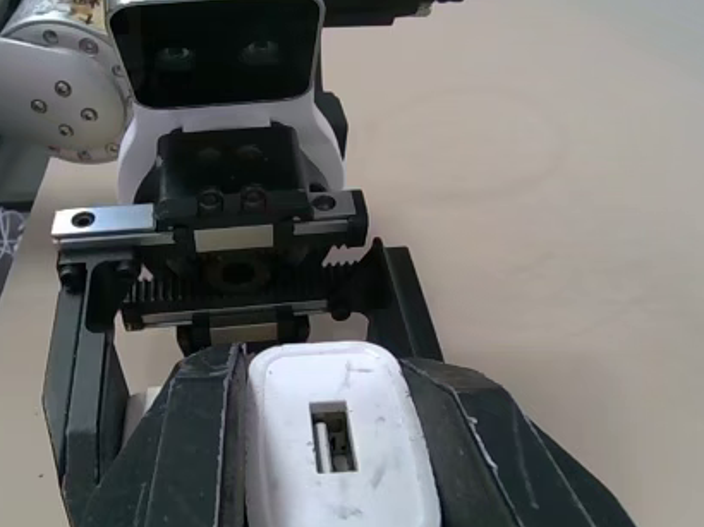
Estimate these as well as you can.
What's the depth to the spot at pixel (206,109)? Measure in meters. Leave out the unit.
0.152
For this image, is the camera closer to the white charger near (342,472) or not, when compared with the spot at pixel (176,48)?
yes
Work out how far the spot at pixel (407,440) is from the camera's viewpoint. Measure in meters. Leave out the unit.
0.082
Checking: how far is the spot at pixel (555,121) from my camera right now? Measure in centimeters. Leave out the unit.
38.2
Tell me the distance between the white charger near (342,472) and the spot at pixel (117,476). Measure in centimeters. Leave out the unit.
2.6
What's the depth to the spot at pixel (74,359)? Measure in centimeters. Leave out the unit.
12.6
